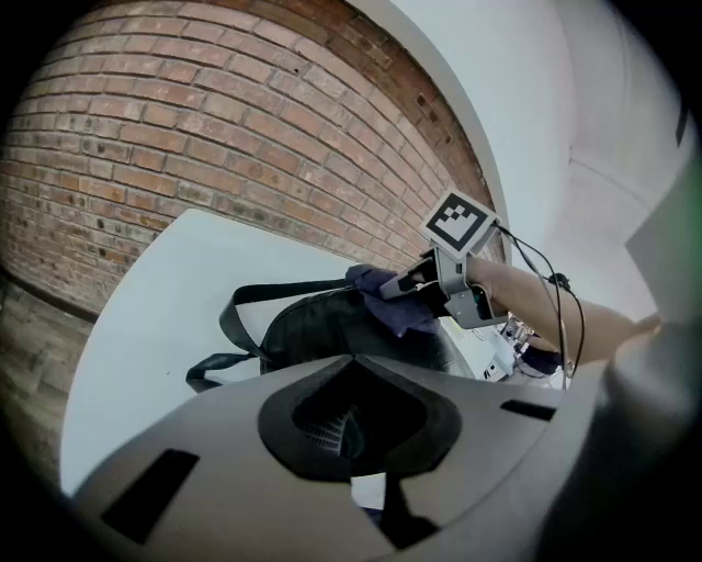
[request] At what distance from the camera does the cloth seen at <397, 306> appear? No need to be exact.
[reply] 25 cm
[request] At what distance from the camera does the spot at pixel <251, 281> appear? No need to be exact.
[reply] 29 cm
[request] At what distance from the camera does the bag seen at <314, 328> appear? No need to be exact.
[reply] 24 cm
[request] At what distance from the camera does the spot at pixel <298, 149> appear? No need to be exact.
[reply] 37 cm
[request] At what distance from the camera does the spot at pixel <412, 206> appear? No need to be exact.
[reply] 63 cm
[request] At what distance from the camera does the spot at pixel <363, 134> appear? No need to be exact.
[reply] 40 cm
